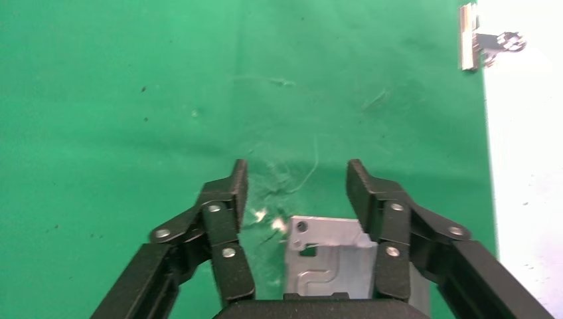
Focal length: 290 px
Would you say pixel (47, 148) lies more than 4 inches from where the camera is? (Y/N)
Y.
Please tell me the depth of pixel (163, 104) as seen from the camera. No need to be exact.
The distance from the camera to pixel (163, 104) is 9 inches.
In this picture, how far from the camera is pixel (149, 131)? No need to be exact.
From the viewpoint of this photo, pixel (149, 131) is 8 inches away.
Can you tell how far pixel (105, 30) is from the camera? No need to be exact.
The camera's distance to pixel (105, 30) comes out to 9 inches.
